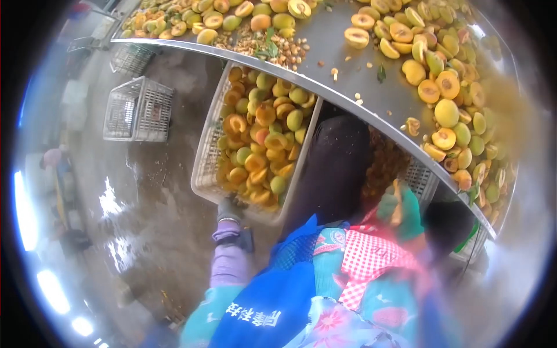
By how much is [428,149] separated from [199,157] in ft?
2.225

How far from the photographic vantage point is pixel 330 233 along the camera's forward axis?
28.2 cm

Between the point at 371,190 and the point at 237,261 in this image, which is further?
the point at 371,190

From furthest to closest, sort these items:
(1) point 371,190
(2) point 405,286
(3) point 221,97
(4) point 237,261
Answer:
(1) point 371,190 → (3) point 221,97 → (4) point 237,261 → (2) point 405,286

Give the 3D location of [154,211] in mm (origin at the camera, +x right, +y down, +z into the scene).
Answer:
(-964, 285, 1017)

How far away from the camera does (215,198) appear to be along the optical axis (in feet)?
1.920

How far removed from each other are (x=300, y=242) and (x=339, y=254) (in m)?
0.072

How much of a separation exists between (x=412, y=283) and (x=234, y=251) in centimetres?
40.5

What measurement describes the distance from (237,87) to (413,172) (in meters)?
0.796

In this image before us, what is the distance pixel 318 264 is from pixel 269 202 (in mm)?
389

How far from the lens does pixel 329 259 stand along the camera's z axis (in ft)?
0.752

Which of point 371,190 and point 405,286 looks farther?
point 371,190

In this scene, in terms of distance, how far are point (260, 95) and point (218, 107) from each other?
0.521 ft

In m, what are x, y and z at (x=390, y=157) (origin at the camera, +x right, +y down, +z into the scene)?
(0.453, -0.064, 0.676)

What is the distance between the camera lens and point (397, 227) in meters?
0.292

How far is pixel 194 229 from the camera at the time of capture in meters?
0.940

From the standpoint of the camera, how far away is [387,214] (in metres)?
0.321

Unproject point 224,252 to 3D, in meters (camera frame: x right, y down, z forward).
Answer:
(-0.161, 0.206, 0.409)

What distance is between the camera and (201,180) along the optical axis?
2.061 ft

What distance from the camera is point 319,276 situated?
0.671 feet

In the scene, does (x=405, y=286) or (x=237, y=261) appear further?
(x=237, y=261)

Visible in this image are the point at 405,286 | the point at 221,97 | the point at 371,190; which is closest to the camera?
the point at 405,286

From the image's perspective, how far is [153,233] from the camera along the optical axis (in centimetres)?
104.5
